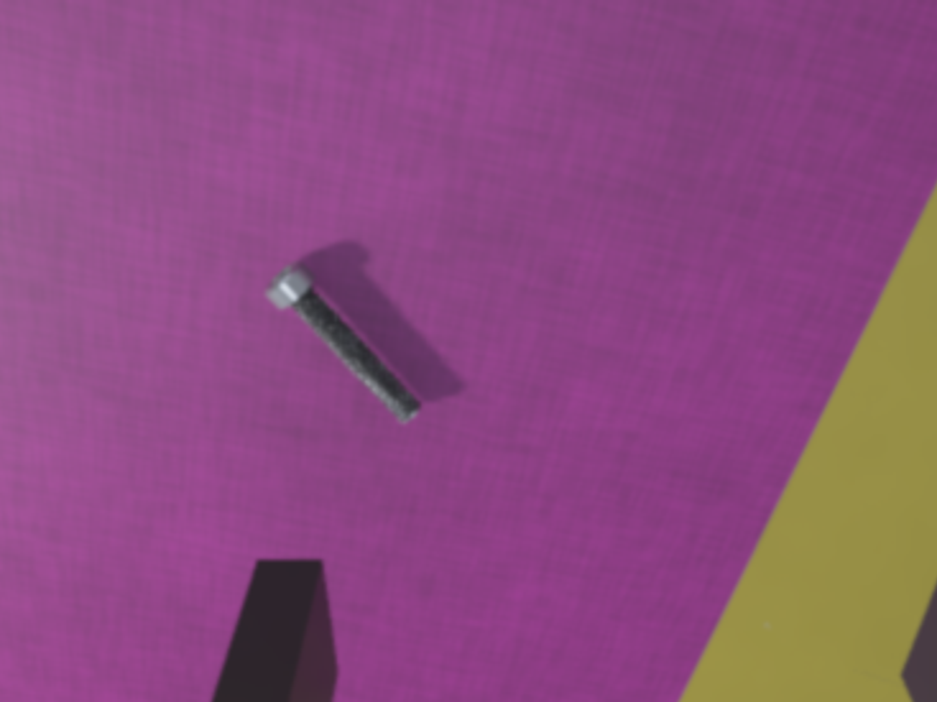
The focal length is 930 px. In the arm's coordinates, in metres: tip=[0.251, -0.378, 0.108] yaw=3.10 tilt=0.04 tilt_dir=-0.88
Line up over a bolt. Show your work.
Bolt: at (340, 338)
Going straight down, the gripper lands at: (588, 261)
Offset right in the image: about -0.062 m
Offset up in the image: about -0.020 m
Image right, in the arm's axes = (cos(yaw), sin(yaw)) = (cos(3.10), sin(3.10)) = (-0.999, 0.042)
Image up, in the arm's axes = (-sin(yaw), cos(yaw)) = (-0.042, -0.999)
Move = offset right * image right + offset up * image up = -0.062 * (-0.999, 0.042) + (-0.020) * (-0.042, -0.999) = (0.063, 0.017) m
New position = tip + move = (0.251, -0.378) + (0.063, 0.017) = (0.314, -0.361) m
Length of the move = sqrt(0.063^2 + 0.017^2) = 0.065 m
Lined up before moving (within 0.02 m)? 0.065 >= 0.02, so no
